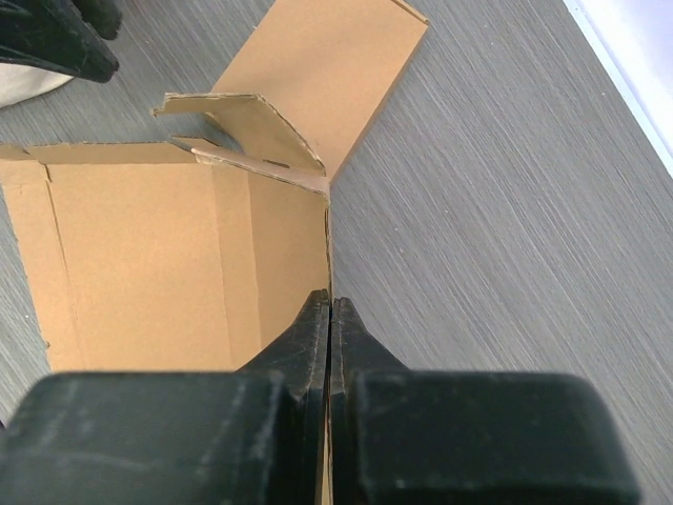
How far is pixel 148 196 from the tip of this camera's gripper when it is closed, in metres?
0.208

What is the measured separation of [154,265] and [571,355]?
0.417 m

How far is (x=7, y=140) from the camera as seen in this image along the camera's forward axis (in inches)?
14.02

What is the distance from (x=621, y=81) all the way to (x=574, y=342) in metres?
0.308

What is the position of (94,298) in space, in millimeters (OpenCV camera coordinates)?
(-189, 36, 316)

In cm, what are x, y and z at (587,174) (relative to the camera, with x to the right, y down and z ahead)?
(27.8, -8.7, 45.6)

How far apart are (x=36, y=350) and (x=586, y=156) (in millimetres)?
579

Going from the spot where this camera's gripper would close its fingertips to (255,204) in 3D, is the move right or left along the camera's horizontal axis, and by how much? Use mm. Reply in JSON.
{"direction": "left", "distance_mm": 57}

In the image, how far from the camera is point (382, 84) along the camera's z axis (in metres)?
0.389

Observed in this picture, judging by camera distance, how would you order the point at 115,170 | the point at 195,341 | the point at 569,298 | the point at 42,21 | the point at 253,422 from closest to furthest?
the point at 253,422 < the point at 42,21 < the point at 115,170 < the point at 195,341 < the point at 569,298

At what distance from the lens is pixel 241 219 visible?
301 millimetres

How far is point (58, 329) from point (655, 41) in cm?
64.7

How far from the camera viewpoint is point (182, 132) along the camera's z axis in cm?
38.3

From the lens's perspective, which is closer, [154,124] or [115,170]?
[115,170]

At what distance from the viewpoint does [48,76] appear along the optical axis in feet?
1.149

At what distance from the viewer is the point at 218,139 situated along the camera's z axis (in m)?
0.387

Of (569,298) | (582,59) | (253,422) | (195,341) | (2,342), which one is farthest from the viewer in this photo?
(582,59)

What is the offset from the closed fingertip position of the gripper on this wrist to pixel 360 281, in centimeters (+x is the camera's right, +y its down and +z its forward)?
(2.4, 1.0, 25.1)

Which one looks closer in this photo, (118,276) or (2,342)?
(118,276)

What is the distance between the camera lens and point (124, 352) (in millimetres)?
325

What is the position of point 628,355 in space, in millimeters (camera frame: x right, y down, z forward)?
(316, 112, 444)

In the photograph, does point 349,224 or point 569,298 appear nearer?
point 349,224

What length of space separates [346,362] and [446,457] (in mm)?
54

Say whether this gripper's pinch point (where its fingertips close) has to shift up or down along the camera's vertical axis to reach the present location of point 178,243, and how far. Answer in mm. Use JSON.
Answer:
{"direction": "up", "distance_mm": 24}

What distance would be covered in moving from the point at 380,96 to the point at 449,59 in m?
0.112

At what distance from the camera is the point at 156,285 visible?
0.312 meters

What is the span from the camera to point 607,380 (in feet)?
1.433
